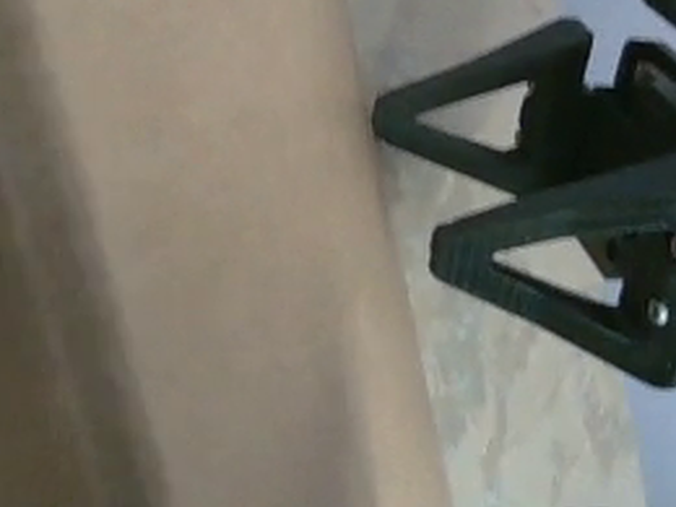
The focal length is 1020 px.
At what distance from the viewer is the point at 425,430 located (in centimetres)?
35.5

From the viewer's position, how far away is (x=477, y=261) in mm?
268

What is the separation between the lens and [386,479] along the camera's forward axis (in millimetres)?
329

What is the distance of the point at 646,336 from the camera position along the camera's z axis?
0.905 feet

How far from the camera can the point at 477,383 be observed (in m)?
0.391

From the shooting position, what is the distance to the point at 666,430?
0.638 meters

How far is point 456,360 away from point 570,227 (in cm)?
12.4

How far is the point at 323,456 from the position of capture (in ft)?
0.981

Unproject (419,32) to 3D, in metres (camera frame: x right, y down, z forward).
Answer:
(0.031, -0.082, 0.373)

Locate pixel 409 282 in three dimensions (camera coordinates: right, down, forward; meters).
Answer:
(0.025, 0.010, 0.350)

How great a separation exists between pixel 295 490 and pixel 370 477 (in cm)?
4.2

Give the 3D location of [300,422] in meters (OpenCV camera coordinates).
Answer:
(-0.010, 0.047, 0.290)

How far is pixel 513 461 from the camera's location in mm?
415

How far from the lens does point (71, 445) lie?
0.221 metres
